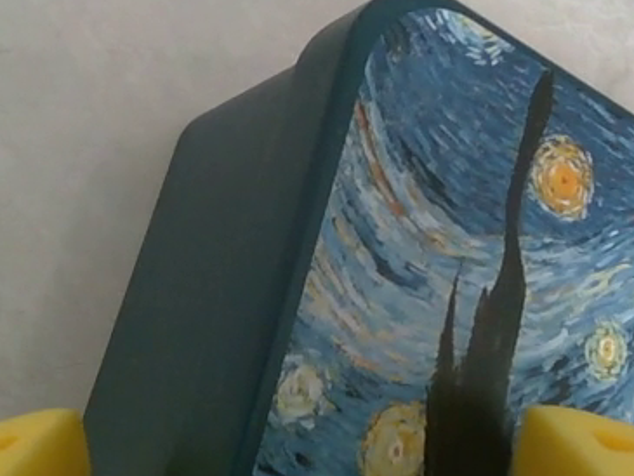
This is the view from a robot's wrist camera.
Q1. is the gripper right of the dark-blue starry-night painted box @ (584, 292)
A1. nope

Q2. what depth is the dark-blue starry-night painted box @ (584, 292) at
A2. The depth is 10.2 cm.

